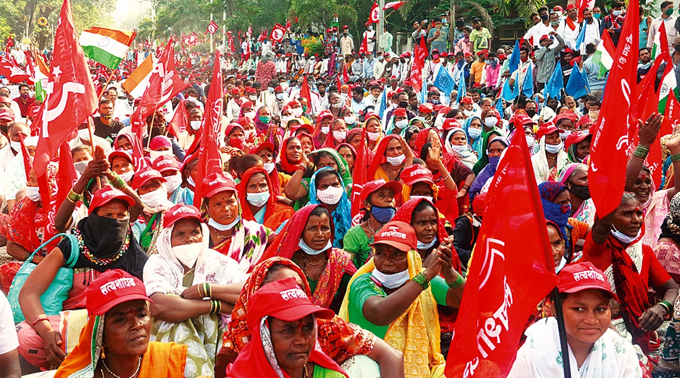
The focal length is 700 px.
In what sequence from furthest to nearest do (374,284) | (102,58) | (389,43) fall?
1. (389,43)
2. (102,58)
3. (374,284)

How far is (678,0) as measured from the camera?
16.5 metres

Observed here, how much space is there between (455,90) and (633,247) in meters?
11.5

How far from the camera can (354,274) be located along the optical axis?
13.1 ft

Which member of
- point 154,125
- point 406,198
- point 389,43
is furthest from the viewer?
point 389,43

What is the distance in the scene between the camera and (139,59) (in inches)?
1965

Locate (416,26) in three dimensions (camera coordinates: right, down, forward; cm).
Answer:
(240, -510, 2205)

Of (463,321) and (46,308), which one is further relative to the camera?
(46,308)

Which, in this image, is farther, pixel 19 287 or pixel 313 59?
pixel 313 59

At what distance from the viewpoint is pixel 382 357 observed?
314cm

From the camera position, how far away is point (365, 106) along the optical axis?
16000 millimetres

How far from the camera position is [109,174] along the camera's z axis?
4.68 meters

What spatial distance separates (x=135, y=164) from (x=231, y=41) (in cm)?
2897

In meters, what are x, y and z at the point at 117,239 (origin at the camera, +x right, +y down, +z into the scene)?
(-1.27, 0.29, 3.99)

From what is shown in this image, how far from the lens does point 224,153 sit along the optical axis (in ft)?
26.3

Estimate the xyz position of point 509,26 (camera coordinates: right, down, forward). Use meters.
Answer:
(5.46, -5.21, 22.56)

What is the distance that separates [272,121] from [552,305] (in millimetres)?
9236

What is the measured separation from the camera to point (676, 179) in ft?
16.5

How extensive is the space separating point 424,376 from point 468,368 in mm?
919

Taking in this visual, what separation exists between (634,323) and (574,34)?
11.7 m

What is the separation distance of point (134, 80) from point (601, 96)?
25.7 feet

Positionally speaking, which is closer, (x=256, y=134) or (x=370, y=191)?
(x=370, y=191)

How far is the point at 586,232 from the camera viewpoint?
482 cm
